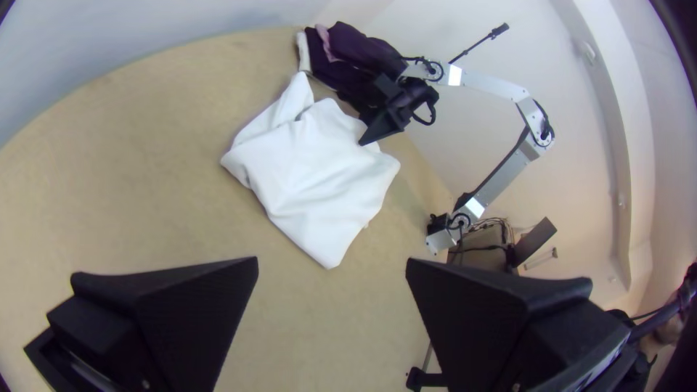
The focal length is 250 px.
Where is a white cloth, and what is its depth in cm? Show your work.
Pixel: (318, 177)
Endpoints: (257, 117), (369, 219)
Size in the image = √((369 − 257)² + (219 − 117)²) = 151 px
Physical size ≈ 24.2 cm
Distance from the camera = focal length × physical size / size in the image = 250 × 24.2 / 151 = 40.1 cm
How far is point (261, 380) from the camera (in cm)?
22.9
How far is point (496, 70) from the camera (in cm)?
128.4
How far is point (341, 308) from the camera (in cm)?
34.4
